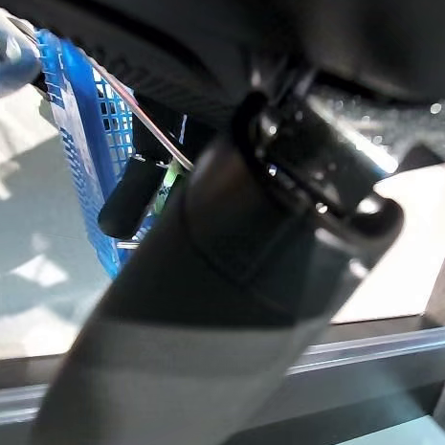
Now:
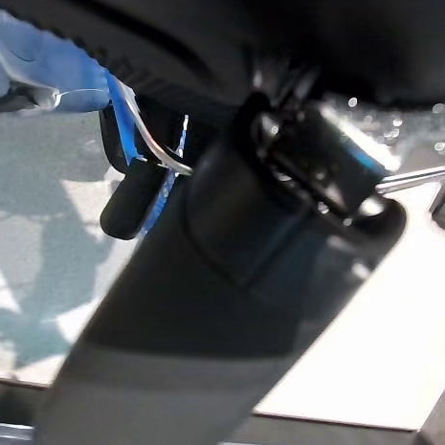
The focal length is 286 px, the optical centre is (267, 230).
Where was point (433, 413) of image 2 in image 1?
[433, 295]
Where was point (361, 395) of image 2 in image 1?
[364, 295]
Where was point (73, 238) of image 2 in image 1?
[73, 223]
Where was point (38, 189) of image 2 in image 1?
[27, 188]
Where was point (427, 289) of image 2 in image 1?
[403, 189]
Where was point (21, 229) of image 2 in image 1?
[26, 226]
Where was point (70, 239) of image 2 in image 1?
[71, 224]
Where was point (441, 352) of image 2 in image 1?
[429, 242]
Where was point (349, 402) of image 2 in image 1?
[355, 303]
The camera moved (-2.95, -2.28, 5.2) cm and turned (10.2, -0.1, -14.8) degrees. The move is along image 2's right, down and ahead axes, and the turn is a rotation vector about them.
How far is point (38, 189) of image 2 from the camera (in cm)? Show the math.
In image 1: (27, 188)
Lens distortion: small
With the camera's turn undone = (27, 188) rotated by (-10.2, 0.1, 14.8) degrees = (46, 181)
Parallax in x = 46 − 38 = 8 px, too small to triangulate
Depth by eye ≈ 40.5 cm
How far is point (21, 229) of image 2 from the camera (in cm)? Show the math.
In image 1: (26, 226)
Lens distortion: small
With the camera's turn undone = (26, 226) rotated by (-10.2, 0.1, 14.8) degrees = (31, 215)
Parallax in y = 215 − 229 = -14 px
Pixels from centre = 215 − 230 = -15 px
Depth = (focal length × move down − pixels from centre × move ahead) ÷ parallax = (286 × (-2.28) − (-15) × 5.2) ÷ (-14) = (-652.08 − (-78)) ÷ (-14) = -574.08 ÷ (-14) = 41.0 cm
